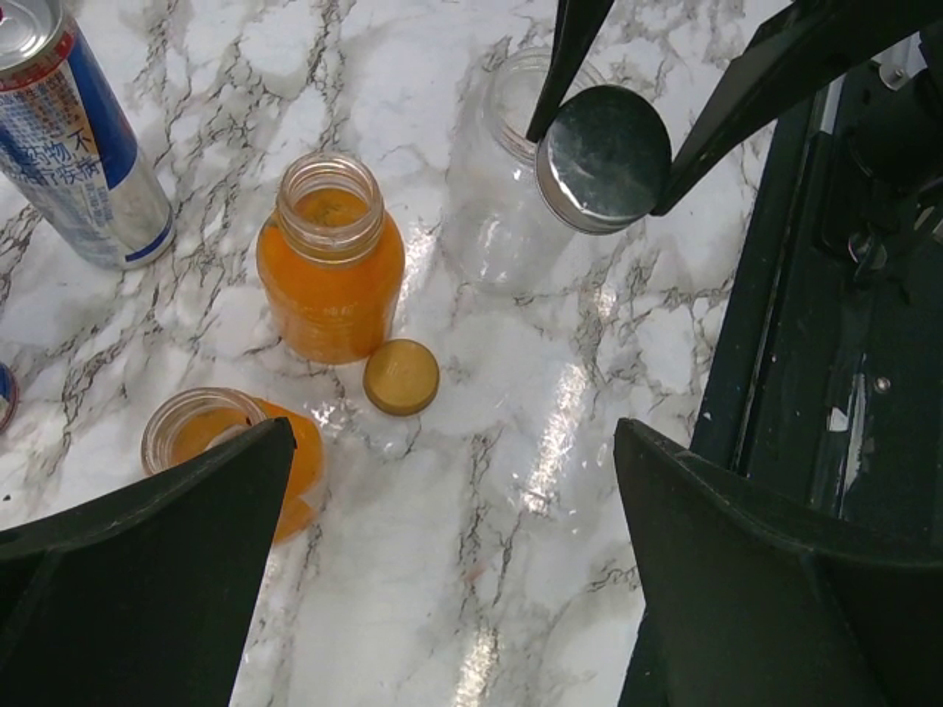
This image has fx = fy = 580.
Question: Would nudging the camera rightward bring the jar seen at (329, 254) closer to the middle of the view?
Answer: No

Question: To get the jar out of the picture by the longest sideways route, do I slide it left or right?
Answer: Right

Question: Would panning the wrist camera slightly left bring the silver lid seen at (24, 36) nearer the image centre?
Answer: Yes

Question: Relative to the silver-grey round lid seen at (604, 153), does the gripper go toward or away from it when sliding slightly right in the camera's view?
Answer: Toward

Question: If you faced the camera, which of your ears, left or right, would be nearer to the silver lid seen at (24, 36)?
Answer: Right

